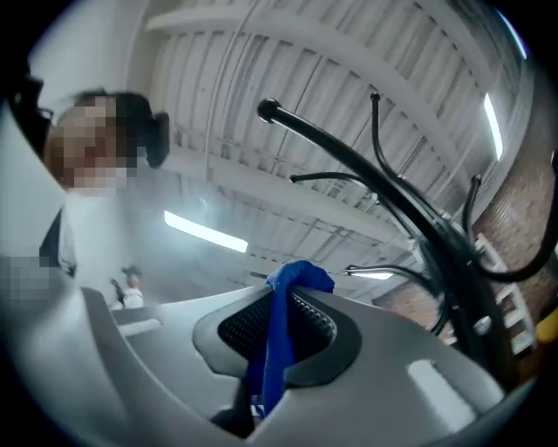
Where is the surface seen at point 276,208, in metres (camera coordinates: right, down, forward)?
(-0.073, -0.194, 2.014)

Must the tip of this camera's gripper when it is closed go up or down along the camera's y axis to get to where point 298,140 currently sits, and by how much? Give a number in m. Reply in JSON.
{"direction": "up", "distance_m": 0.976}

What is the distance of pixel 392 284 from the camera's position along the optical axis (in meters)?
2.654

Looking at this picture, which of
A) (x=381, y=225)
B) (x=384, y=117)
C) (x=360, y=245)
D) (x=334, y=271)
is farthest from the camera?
(x=334, y=271)

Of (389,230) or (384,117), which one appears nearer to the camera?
(384,117)

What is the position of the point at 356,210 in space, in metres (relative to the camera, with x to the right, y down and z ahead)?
(1.125, -0.150, 1.829)

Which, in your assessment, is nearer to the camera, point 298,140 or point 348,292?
point 298,140

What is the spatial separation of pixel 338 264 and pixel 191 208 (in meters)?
3.404

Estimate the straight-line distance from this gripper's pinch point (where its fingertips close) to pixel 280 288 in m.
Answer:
0.008

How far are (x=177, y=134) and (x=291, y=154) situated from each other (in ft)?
5.192

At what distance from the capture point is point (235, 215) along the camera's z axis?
2.149m

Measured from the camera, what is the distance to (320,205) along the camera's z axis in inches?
60.51

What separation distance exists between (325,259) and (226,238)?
2.236 m

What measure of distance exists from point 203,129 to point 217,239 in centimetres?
141.3

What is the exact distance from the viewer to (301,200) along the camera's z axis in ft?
4.935

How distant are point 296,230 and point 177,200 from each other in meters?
2.241

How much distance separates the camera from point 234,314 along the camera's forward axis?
0.221 feet

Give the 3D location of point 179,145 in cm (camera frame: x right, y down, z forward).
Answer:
(-142.5, -105.0, 140.9)

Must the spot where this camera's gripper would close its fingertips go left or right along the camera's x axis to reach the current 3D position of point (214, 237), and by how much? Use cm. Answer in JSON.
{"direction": "left", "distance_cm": 86.5}

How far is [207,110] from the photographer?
115.1cm

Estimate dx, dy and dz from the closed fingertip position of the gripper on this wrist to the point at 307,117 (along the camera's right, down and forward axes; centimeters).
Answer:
(28.6, -117.4, 109.3)

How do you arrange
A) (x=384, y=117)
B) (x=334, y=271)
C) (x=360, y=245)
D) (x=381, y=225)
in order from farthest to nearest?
(x=334, y=271) → (x=360, y=245) → (x=381, y=225) → (x=384, y=117)

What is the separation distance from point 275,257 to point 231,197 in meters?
1.677

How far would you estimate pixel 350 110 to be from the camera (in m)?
1.079

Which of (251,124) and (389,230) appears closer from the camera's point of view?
(251,124)

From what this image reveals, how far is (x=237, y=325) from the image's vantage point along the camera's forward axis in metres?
0.069

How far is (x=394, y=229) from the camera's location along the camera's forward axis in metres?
2.008
